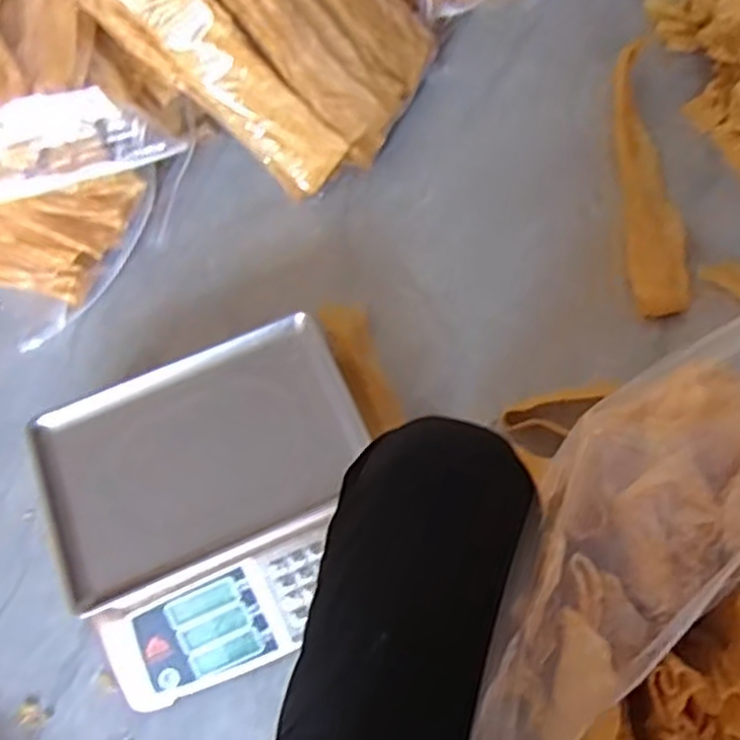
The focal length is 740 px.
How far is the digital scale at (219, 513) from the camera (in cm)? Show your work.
Opposite edges: (57, 564), (371, 437)
Real size ≈ 37.8 cm
Size in pixels = sqrt((371 - 57)^2 + (564 - 437)^2) = 339 px
Distance = focal length * real size / size in pixels = 740 * 37.8 / 339 = 82.5 cm
